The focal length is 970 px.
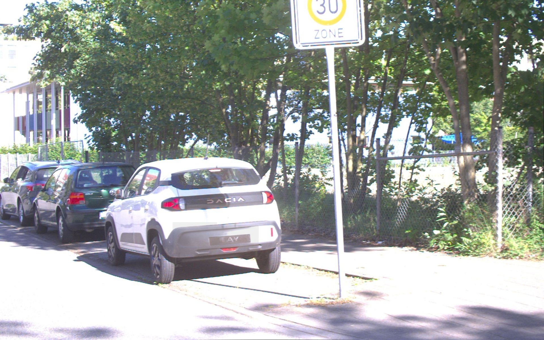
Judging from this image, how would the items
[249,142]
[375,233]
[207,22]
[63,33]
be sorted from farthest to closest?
[63,33] → [249,142] → [207,22] → [375,233]

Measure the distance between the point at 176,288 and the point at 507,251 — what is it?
406 cm

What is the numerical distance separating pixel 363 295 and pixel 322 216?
25.6 feet

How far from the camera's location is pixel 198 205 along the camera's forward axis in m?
11.4

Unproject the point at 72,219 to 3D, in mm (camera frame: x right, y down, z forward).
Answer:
(-3638, 964, 17815)

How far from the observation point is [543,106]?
13.3m

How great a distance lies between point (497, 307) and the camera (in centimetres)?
880

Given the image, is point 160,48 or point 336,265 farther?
point 160,48

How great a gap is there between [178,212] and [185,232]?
397 mm

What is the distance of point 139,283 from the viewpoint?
1197 cm

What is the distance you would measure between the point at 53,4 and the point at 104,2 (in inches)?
60.3

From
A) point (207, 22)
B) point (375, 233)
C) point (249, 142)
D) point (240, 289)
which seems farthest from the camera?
point (249, 142)

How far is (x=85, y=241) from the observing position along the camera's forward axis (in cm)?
1777

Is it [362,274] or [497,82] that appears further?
[497,82]

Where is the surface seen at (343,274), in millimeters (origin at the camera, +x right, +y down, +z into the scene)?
(877, 1274, 11556)

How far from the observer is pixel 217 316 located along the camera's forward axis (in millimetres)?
9014

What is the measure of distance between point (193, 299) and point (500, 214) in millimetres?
4499

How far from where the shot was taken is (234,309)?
9434 mm

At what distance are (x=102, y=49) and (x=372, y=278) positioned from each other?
19249mm

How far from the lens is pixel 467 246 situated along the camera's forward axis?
40.7ft

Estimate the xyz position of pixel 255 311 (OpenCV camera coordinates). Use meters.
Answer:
(-0.14, 1.39, 9.32)

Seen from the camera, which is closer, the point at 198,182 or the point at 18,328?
the point at 18,328

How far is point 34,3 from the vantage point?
98.5 ft
